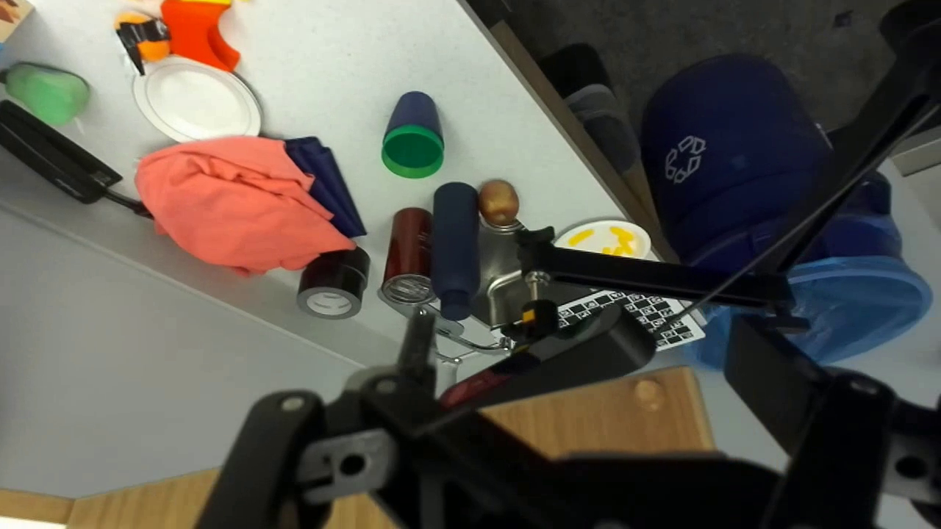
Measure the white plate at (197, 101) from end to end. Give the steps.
Real size ≈ 14.9 cm
Edges: (137, 102), (251, 92)
Apparent size = √((251 - 137)² + (102 - 92)²) = 114 px
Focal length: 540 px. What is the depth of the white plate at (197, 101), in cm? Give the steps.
Depth = focal length × real size / apparent size = 540 × 14.9 / 114 = 70.6 cm
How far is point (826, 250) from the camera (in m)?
1.190
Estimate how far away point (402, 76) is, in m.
0.689
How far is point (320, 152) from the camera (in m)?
0.778
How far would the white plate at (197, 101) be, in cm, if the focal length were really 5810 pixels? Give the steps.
Depth = focal length × real size / apparent size = 5810 × 14.9 / 114 = 759.4 cm
